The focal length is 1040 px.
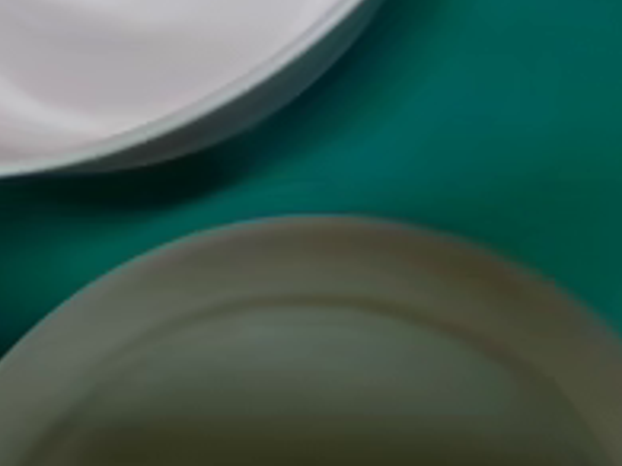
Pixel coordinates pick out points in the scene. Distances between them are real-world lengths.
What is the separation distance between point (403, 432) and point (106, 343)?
21 mm

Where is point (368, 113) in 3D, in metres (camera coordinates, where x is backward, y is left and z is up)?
(-0.157, -0.009, 0.018)

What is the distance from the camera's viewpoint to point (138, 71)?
6.16 inches

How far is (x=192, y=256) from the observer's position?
0.232ft

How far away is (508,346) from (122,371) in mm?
26

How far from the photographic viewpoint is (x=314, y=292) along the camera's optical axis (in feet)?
0.229

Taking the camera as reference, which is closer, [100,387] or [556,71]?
[100,387]

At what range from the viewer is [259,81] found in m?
0.117

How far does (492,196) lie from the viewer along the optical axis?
152mm

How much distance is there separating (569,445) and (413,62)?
9.8cm

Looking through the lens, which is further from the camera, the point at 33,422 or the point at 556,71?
the point at 556,71

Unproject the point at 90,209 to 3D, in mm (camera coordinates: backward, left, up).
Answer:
(-160, 33, 4)

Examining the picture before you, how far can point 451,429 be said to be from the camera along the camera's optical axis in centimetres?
6.9

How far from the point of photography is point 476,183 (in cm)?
15.3

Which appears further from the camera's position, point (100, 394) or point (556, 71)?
point (556, 71)

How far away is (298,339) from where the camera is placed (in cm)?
7.0

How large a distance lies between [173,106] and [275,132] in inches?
0.63

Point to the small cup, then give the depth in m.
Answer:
[323, 406], 0.070 m
